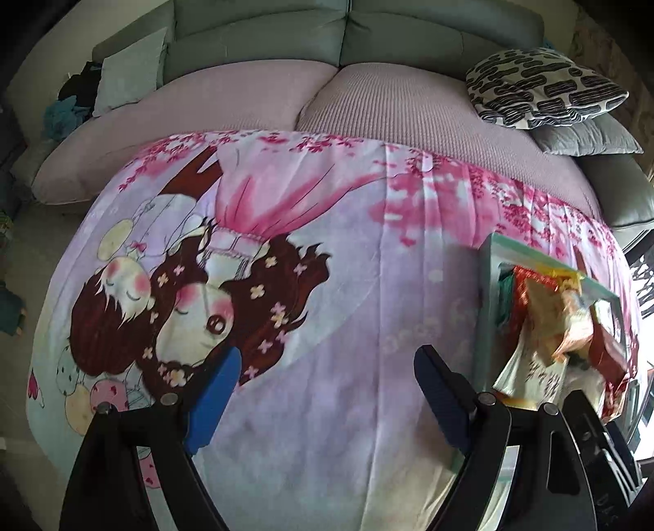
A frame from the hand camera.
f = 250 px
Can you measure the surface at (507, 202) to the surface at (169, 299)? Answer in a sentence.
=> The surface at (507, 202) and the surface at (169, 299) sit about 44.5 cm from each other.
What is the distance between the camera and the surface at (133, 262)? Answer in a sentence.
=> Along the camera's viewing axis, the surface at (133, 262) is 22.6 cm out.
Which is closest to the camera between the surface at (507, 202) and the surface at (470, 150)? Answer in a sentence.
=> Looking at the surface at (507, 202) and the surface at (470, 150), the camera sits closer to the surface at (507, 202).
Of the surface at (424, 141) and the surface at (191, 240), which sits deeper in the scene? Answer in a sentence.
=> Measured from the camera, the farther of the surface at (424, 141) and the surface at (191, 240) is the surface at (424, 141).
Which one is deeper in the image, the surface at (516, 364) or the surface at (169, 299)? Answer in a sentence.
=> Of the surface at (169, 299) and the surface at (516, 364), the one sitting further away is the surface at (169, 299).
